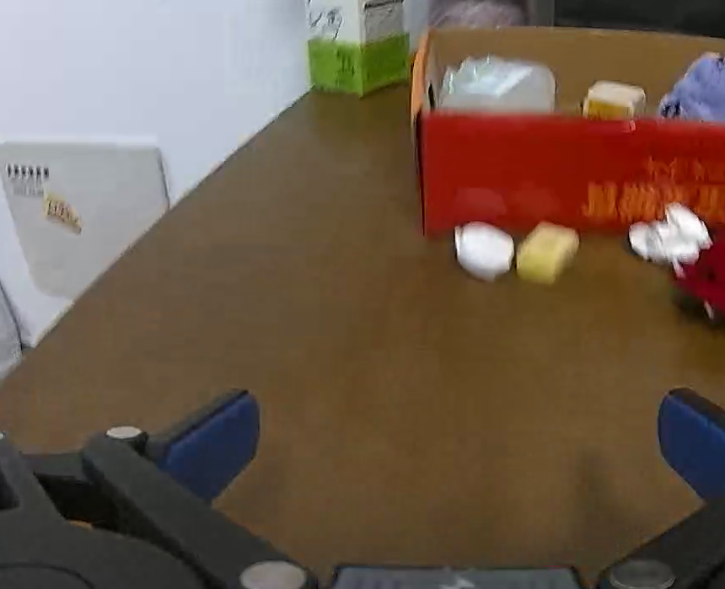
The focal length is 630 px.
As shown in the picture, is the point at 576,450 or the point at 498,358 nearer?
the point at 576,450

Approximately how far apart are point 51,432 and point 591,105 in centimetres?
40.5

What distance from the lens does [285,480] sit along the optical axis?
21.1cm

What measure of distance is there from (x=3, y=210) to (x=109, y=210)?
0.320m

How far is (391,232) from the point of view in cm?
34.5

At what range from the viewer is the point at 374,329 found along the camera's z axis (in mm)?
277

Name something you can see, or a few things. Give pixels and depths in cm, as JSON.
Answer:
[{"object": "red box", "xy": [636, 190], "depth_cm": 30.2}, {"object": "table", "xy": [382, 434], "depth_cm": 22.5}]

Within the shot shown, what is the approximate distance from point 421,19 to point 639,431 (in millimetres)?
582

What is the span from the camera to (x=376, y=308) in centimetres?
28.8

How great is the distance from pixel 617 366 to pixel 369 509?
118mm

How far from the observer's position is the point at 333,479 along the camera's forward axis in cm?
21.0

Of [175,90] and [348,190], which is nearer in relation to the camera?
[348,190]

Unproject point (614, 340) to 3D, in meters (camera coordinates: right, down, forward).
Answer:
(0.107, 0.021, 0.254)

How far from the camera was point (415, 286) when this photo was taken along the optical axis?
0.986 ft

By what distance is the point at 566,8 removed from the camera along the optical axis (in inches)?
21.21

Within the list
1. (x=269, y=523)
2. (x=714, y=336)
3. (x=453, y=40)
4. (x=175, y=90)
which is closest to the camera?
(x=269, y=523)

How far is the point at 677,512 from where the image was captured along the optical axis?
17.9cm

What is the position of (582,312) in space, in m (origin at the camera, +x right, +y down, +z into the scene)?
(0.099, 0.009, 0.272)
